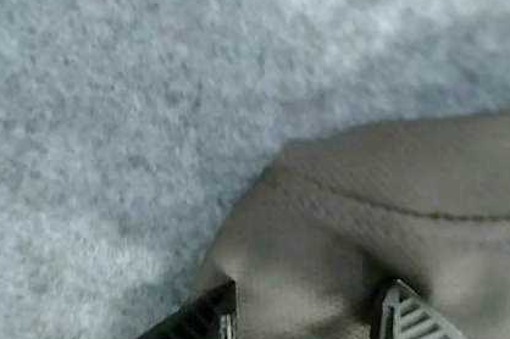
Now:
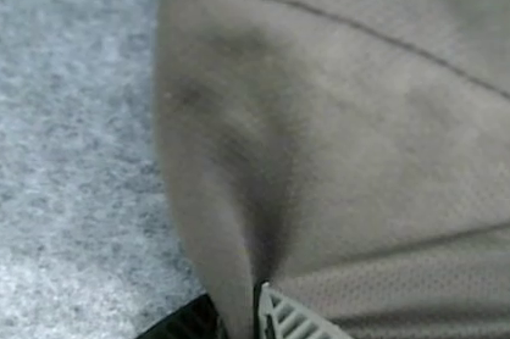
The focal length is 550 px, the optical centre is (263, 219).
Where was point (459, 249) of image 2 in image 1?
out of view
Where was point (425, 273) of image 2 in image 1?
out of view
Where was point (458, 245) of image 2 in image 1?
out of view
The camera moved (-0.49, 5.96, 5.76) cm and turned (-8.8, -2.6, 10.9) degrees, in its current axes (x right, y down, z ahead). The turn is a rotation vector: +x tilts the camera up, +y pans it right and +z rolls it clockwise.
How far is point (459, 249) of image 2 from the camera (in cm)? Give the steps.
Match in image 1: out of view, so can't triangulate
Depth by eye: about 11.5 cm
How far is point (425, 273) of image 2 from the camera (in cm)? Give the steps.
Match in image 1: out of view, so can't triangulate
Depth by eye: about 11.8 cm
